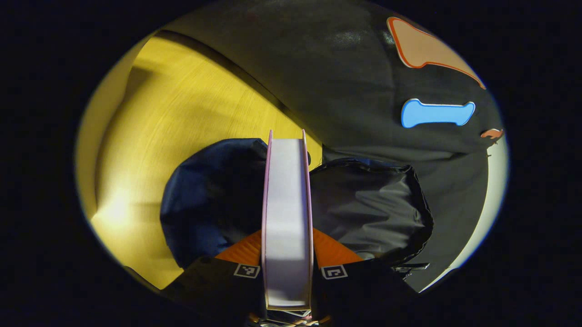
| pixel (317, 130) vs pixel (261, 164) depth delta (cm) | 23.6 |
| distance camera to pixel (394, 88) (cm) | 19.8 |
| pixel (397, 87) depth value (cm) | 19.2 |
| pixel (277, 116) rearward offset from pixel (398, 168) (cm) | 24.7 |
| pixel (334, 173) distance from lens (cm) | 22.2 |
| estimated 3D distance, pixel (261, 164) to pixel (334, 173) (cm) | 12.4 |
